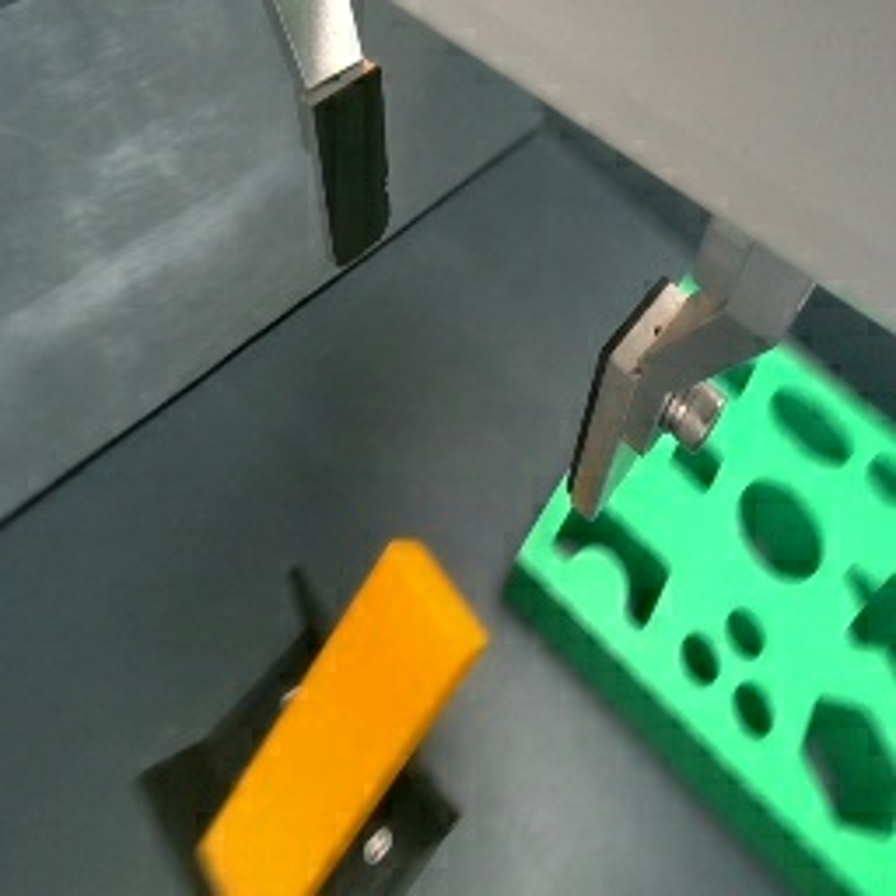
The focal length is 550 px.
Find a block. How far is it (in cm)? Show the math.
Location: (407, 638)
Edges: (290, 700), (398, 771)
Size in the image = √((398 - 290)² + (771 - 700)²) = 129 px
Physical size ≈ 5.6 cm
Depth = focal length × physical size / size in the image = 550 × 5.6 / 129 = 23.9 cm
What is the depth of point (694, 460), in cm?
37.2
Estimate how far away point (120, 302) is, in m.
0.371
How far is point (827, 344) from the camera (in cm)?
44.7
